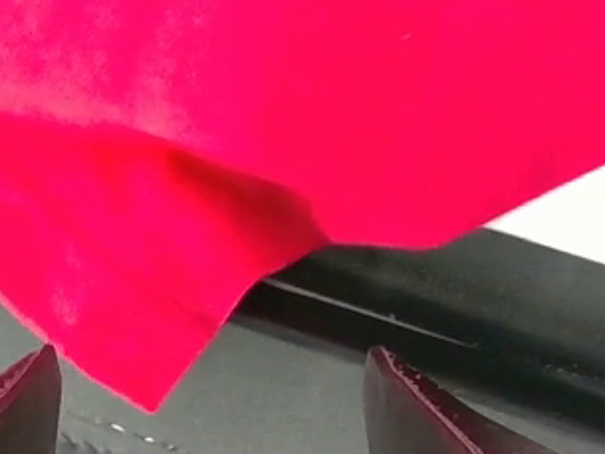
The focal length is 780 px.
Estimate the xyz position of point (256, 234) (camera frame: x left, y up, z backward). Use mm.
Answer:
(9, -2, -150)

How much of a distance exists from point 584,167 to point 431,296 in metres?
0.036

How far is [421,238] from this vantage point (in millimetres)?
148

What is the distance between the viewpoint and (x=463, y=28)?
0.133 metres

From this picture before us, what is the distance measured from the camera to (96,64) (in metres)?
0.139

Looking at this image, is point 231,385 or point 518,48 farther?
point 231,385

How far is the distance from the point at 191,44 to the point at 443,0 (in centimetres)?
4.3

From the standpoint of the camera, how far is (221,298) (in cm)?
15.4

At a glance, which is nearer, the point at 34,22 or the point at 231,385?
the point at 34,22

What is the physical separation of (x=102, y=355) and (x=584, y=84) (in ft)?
0.342

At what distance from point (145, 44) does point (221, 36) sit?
1.4 centimetres

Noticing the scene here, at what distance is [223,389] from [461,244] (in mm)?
59

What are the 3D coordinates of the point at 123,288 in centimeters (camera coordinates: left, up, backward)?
(3.7, -1.3, -15.6)

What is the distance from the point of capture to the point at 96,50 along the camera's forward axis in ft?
0.455

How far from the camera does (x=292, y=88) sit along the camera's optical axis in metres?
0.139

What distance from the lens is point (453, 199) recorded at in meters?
0.144

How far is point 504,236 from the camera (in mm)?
150

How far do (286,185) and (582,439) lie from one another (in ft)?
0.265

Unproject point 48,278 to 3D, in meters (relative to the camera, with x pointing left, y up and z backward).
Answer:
(0.053, -0.011, -0.156)

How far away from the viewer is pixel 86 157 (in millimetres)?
148

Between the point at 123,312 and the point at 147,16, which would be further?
the point at 123,312
